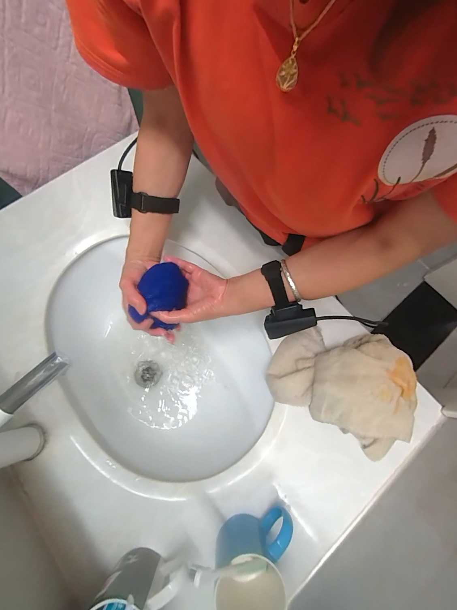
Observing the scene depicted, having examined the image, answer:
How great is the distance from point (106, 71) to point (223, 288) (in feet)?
0.874

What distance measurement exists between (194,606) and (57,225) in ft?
2.275

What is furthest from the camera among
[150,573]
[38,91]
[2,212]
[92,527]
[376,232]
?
[2,212]

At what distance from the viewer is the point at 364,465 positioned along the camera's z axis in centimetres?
41.2

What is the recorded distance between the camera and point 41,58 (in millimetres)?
445

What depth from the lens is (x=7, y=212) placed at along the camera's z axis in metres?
0.555

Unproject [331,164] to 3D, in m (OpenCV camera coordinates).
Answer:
(0.070, -0.096, 0.178)

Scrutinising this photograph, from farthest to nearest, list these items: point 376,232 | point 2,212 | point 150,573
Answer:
1. point 2,212
2. point 150,573
3. point 376,232

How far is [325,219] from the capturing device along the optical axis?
0.763 ft

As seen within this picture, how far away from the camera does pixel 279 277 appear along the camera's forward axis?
34.7 cm

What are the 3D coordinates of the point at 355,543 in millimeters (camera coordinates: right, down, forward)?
(177, 331, 363)

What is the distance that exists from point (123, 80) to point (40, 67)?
0.347 meters

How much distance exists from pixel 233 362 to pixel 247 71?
49.0 centimetres

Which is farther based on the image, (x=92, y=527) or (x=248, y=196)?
(x=92, y=527)

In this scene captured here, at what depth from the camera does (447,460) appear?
0.370 meters

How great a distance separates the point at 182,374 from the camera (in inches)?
23.21

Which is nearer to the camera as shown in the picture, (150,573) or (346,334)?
(150,573)

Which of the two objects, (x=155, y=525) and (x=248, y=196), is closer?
(x=248, y=196)

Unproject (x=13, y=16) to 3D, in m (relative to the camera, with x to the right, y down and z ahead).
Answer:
(-0.322, -0.431, 0.391)

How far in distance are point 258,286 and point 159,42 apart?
0.255 meters

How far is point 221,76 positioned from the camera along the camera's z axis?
0.571 ft

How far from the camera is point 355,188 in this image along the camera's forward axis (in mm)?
183

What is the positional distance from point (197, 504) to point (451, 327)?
1.567 m
